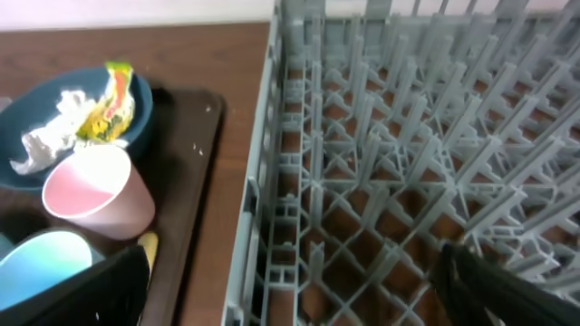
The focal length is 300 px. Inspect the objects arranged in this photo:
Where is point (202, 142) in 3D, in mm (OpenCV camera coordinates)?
(-111, -25, 384)

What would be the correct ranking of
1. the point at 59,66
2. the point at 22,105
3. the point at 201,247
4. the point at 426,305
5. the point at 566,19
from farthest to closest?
the point at 59,66
the point at 566,19
the point at 22,105
the point at 201,247
the point at 426,305

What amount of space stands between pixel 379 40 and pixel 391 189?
0.800 ft

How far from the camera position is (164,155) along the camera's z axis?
1.233ft

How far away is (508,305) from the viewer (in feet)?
0.215

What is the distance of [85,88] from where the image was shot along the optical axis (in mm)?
410

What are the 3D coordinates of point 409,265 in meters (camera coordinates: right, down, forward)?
(0.114, 0.098, 0.275)

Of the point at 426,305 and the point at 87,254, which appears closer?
the point at 87,254

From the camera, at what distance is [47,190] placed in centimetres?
25.5

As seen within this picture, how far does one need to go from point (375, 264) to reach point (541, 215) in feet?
0.561

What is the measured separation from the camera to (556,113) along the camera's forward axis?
0.372 m

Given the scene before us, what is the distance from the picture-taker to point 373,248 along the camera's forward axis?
295mm

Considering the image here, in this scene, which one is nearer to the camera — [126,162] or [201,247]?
[126,162]

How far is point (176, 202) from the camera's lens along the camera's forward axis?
1.101 ft

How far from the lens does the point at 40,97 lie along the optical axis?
1.281ft

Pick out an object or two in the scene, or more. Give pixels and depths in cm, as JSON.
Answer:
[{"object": "pink cup", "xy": [91, 189], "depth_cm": 29.4}]

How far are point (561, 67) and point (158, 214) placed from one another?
1.583 feet

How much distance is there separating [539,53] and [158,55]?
59.7 cm
